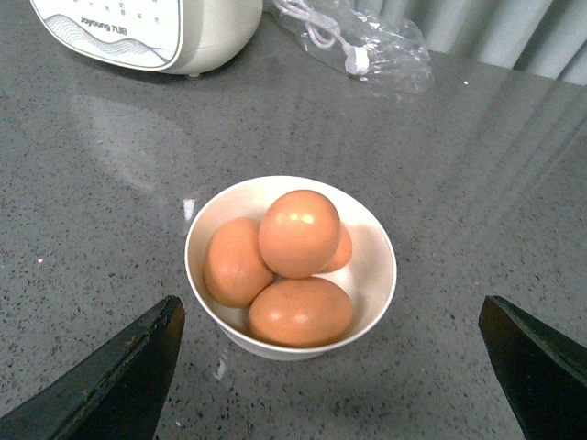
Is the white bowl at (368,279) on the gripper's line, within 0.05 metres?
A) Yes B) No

B)

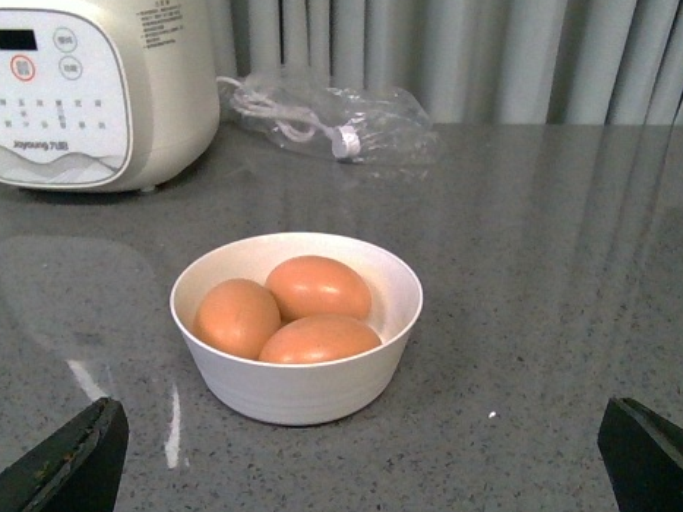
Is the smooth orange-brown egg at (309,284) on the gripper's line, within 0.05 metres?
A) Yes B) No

B)

